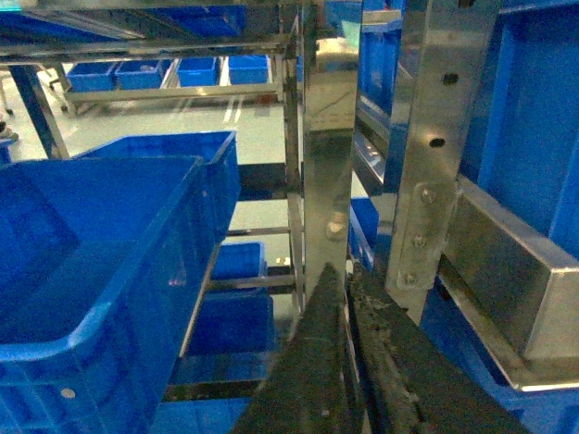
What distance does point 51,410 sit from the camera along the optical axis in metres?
0.269

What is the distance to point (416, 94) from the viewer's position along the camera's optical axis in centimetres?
27.2

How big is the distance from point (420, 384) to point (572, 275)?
0.682 ft

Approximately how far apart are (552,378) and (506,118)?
196 millimetres

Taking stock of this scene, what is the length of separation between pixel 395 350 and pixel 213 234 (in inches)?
24.55

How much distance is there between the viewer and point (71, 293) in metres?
0.553

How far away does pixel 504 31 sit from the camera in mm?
277

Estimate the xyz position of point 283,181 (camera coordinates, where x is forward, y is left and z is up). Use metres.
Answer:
(1.012, 0.016, 0.095)

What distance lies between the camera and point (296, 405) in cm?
6.2

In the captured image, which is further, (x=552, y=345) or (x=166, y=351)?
(x=166, y=351)

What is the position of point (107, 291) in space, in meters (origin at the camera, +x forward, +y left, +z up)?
(0.292, 0.142, -0.059)

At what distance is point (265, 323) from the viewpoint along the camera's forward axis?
3.146ft

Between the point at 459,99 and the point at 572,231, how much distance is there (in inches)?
4.71

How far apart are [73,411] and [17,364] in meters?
0.061

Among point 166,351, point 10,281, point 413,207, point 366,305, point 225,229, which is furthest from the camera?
point 225,229

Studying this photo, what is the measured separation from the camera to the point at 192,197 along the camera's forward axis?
0.525 metres

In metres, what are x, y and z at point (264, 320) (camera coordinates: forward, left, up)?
(0.959, 0.065, -0.270)

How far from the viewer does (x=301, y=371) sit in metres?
0.065

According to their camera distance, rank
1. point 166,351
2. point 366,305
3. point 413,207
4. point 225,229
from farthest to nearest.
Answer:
point 225,229 → point 166,351 → point 413,207 → point 366,305

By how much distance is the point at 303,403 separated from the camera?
0.062 meters

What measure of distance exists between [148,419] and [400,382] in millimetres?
366

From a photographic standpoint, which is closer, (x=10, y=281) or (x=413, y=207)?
(x=413, y=207)

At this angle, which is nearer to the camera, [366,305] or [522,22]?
[366,305]
